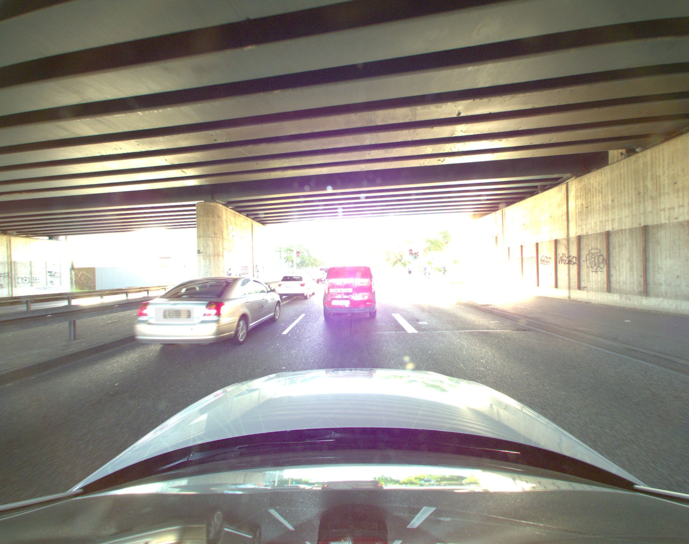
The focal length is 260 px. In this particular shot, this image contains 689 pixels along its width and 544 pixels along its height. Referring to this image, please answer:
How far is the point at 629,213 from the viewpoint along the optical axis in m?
7.85

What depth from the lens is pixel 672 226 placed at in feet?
22.3

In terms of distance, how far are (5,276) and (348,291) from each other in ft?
92.3

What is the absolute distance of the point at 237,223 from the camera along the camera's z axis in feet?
47.7

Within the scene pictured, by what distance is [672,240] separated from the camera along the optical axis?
6.82 m

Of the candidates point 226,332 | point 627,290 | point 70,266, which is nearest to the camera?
point 226,332

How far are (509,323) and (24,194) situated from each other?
19808 mm

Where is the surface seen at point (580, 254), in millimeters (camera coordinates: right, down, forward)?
(8550, -602, 9529)

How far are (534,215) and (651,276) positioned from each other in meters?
5.28

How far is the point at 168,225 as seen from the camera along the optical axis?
20224mm

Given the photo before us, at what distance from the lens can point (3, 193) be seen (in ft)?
36.1

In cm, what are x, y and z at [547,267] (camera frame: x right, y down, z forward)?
(859, -13, 1116)

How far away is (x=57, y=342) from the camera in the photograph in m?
5.14

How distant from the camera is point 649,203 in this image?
7322mm

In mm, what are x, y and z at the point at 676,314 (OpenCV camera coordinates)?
(8285, 1093, 6528)

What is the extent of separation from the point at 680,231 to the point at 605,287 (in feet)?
8.37

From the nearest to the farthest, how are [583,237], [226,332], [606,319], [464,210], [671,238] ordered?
[226,332]
[606,319]
[671,238]
[583,237]
[464,210]

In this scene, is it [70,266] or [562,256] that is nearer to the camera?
[562,256]

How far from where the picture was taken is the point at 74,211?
1452 centimetres

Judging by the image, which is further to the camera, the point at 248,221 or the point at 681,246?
the point at 248,221

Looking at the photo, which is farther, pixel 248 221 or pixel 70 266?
pixel 70 266

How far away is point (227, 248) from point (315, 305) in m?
5.59

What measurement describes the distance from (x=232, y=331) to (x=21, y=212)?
20099mm
